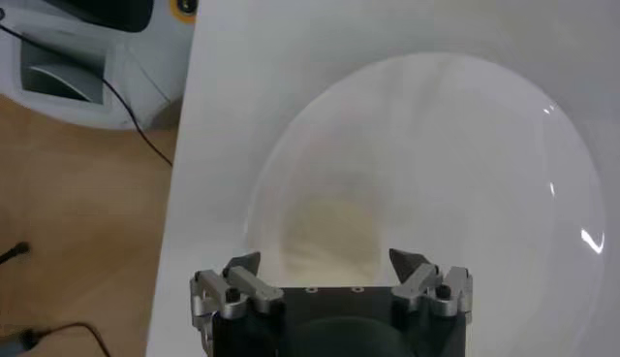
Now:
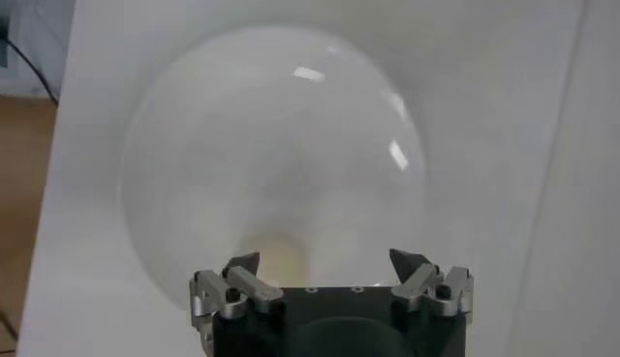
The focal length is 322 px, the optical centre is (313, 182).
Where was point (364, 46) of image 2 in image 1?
[517, 66]
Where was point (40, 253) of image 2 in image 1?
[156, 330]
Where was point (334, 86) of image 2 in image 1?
[484, 120]
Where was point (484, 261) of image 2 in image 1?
out of view
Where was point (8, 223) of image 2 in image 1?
[100, 247]
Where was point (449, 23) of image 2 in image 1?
out of view
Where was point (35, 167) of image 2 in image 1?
[122, 194]
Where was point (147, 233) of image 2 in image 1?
hidden
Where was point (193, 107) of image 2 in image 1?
[320, 157]
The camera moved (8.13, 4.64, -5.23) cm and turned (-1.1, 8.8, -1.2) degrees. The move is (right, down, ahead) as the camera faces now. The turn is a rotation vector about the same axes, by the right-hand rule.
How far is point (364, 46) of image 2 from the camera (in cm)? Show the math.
Match in image 1: (517, 66)
Lens distortion: small
With the camera's turn undone = (517, 66) rotated by (1.1, -8.8, 1.2) degrees = (457, 72)
Disparity in x = 457 - 364 = 93 px
Pixels from centre = 457 - 313 = 144 px
Depth = (focal length * move right - pixels from centre * move ahead) / disparity = (322 * 8.13 - 144 * (-5.23)) / 93 = (2617.86 - (-753.12)) / 93 = 3370.98 / 93 = 36.2 cm
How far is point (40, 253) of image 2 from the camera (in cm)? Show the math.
Match in image 1: (156, 330)
Lens distortion: small
With the camera's turn undone = (156, 330) rotated by (1.1, -8.8, 1.2) degrees = (88, 332)
Disparity in y = 332 - 253 = 79 px
Pixels from centre = 332 - 182 = 150 px
Depth = (focal length * move down - pixels from centre * move ahead) / disparity = (322 * 4.64 - 150 * (-5.23)) / 79 = (1494.08 - (-784.5)) / 79 = 2278.58 / 79 = 28.8 cm
